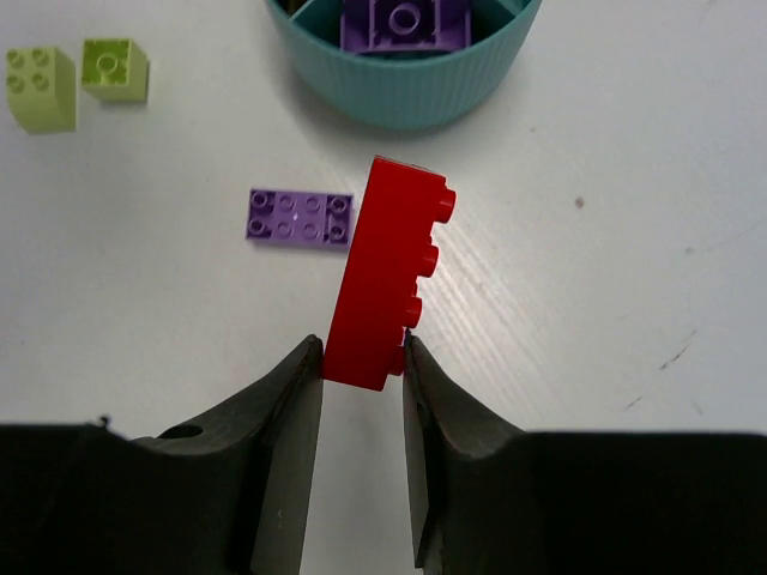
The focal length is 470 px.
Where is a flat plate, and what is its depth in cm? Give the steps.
Location: (300, 217)
Edge pixels: (297, 246), (302, 192)
Size in pixels = sqrt((302 - 297)^2 + (246 - 192)^2) = 54 px
Physical size ≈ 3.3 cm
Depth = focal length * physical size / size in pixels = 470 * 3.3 / 54 = 28.7 cm
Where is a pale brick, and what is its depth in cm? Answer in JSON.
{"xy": [41, 86], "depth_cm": 29.3}
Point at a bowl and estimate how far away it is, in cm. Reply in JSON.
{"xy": [408, 96], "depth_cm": 23.4}
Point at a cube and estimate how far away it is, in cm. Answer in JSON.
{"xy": [114, 67], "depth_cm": 29.2}
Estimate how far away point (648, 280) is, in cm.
28.9
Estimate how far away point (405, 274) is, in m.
0.127
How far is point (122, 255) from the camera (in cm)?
30.4
